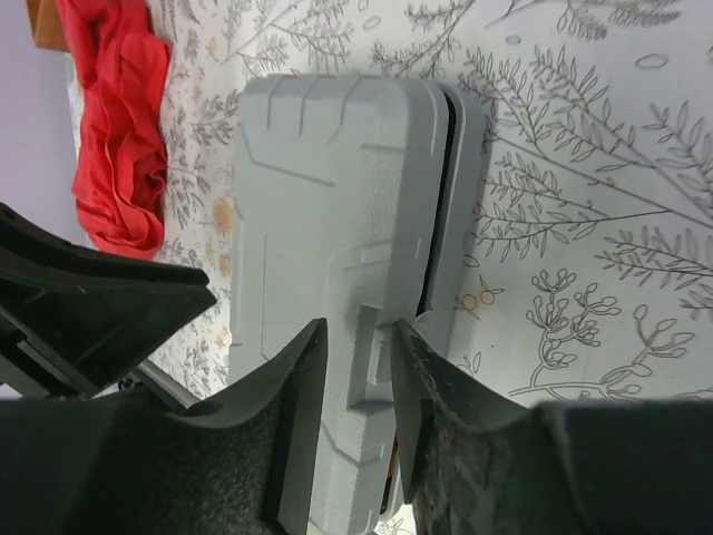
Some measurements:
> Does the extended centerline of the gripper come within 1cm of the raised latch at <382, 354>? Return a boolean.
False
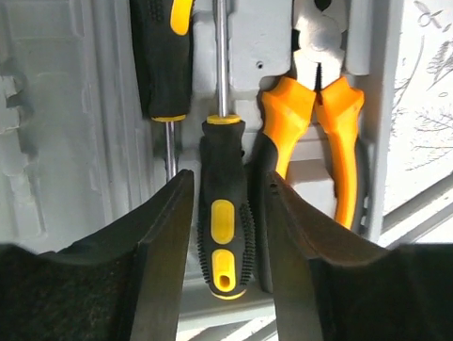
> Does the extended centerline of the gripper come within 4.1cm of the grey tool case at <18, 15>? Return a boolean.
False
